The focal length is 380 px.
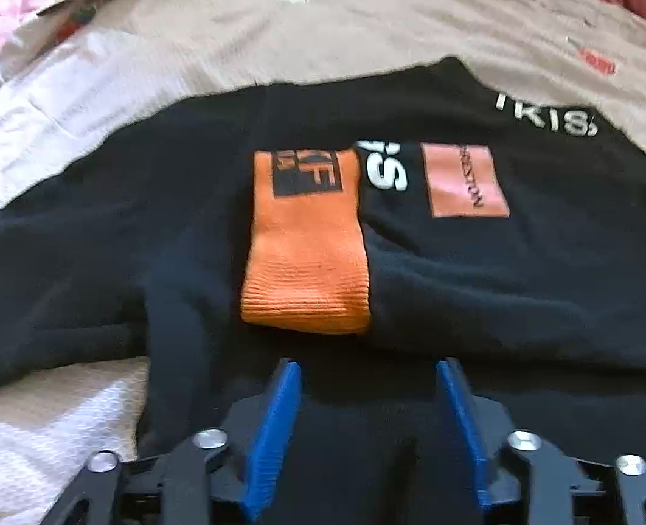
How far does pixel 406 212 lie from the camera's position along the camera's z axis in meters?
0.170

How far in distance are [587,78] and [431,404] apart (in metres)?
0.332

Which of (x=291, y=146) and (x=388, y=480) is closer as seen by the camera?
(x=388, y=480)

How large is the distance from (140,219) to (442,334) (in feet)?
0.480

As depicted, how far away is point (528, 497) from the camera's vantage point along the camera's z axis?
5.1cm

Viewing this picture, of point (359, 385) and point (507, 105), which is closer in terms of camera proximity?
point (359, 385)

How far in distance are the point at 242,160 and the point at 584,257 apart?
187 mm

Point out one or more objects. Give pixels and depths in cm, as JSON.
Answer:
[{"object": "black knit sweatshirt", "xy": [548, 280], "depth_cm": 15.6}]

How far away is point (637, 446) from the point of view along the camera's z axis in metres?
0.113

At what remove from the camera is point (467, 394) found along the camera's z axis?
0.090 metres

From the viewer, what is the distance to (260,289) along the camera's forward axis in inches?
5.42

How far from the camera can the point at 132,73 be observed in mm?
250

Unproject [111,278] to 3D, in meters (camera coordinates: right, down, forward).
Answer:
(-0.093, 0.006, 0.145)

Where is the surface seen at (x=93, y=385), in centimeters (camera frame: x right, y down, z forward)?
(-10.2, 5.1, 13.5)

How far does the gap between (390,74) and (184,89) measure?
0.141m

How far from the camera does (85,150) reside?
0.704 ft

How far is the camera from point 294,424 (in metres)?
0.124

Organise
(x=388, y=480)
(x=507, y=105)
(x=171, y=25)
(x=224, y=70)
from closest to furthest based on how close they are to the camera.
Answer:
1. (x=388, y=480)
2. (x=507, y=105)
3. (x=224, y=70)
4. (x=171, y=25)
